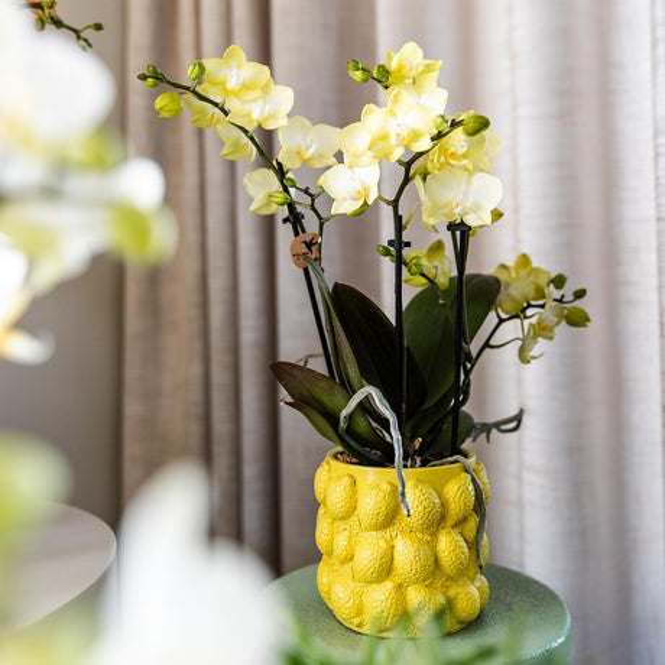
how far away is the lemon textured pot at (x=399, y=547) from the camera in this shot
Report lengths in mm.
782 mm
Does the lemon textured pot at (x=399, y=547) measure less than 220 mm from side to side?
yes
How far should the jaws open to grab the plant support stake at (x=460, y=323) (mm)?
6 mm
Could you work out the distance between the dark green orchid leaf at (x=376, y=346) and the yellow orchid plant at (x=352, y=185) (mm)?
126 mm
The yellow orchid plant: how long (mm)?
310 mm
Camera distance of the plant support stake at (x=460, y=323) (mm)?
811 mm
